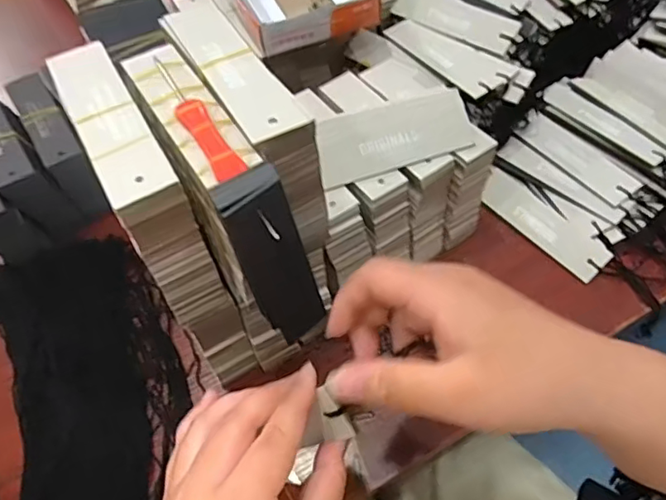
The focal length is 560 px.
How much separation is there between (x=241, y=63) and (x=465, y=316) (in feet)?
0.618

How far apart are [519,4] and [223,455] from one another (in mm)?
522

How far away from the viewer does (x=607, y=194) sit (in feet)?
1.551

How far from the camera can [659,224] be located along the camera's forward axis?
477 mm

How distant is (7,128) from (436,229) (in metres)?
0.393

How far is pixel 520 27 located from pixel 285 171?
309 mm

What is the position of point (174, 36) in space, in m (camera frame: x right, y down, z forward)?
(-0.092, -0.125, 0.333)

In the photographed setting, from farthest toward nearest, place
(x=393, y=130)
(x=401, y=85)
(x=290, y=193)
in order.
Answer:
1. (x=401, y=85)
2. (x=393, y=130)
3. (x=290, y=193)

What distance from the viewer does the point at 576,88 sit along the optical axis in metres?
0.540

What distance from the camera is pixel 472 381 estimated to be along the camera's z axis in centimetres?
22.9

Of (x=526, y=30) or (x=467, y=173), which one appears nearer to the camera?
(x=467, y=173)

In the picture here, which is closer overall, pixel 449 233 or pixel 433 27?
pixel 449 233

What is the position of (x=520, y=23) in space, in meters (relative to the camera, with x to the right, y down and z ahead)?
(0.166, -0.200, 0.489)

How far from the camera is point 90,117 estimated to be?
11.86 inches

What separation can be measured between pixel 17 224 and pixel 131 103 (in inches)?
9.26

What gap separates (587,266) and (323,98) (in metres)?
0.258

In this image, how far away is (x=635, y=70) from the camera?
53.8cm

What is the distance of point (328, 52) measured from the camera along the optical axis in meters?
0.541

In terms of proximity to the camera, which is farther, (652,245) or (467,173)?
(652,245)

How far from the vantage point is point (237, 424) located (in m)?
0.271

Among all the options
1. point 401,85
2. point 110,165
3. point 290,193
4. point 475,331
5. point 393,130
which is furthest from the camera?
point 401,85

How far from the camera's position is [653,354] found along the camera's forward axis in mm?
254

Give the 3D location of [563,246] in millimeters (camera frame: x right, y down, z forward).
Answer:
(197, -3, 470)
